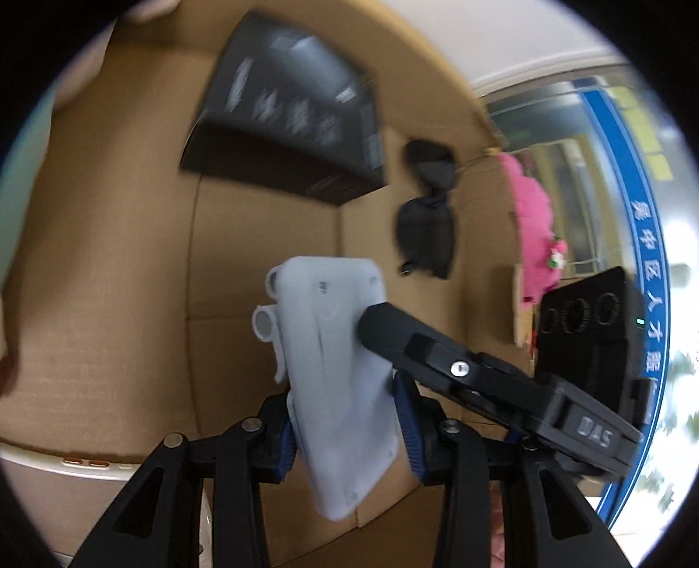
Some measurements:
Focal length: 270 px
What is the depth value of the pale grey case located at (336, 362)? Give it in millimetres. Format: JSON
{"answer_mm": 89}
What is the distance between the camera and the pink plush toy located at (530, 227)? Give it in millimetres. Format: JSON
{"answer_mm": 339}
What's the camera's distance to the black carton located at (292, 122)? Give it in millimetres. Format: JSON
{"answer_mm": 91}
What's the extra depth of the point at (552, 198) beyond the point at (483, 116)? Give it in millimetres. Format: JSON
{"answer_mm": 363}
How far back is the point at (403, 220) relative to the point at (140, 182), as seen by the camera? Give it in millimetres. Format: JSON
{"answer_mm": 106}
